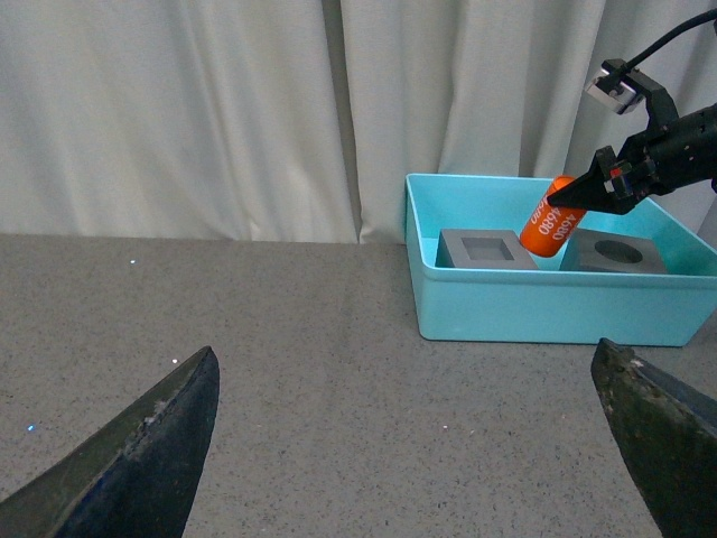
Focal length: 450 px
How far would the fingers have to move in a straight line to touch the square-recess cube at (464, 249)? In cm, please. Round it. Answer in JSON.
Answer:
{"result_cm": 41}
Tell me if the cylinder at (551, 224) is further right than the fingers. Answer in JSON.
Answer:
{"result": true}
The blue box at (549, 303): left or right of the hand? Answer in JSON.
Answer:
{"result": "right"}
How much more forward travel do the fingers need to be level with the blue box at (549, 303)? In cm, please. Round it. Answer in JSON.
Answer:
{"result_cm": 29}
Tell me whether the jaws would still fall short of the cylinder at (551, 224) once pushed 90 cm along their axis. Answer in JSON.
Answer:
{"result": false}
